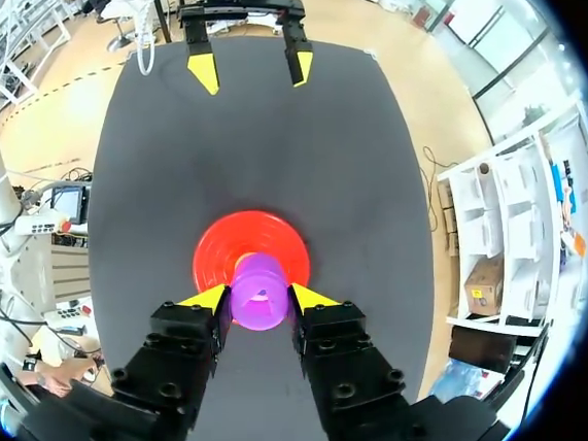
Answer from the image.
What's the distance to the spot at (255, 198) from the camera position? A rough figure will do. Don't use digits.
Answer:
thirty-three centimetres
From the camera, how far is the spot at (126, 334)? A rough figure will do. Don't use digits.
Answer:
twenty-five centimetres
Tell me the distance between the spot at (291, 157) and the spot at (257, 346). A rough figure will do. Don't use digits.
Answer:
thirty-one centimetres
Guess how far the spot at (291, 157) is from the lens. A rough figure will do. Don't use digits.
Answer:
thirty-five centimetres
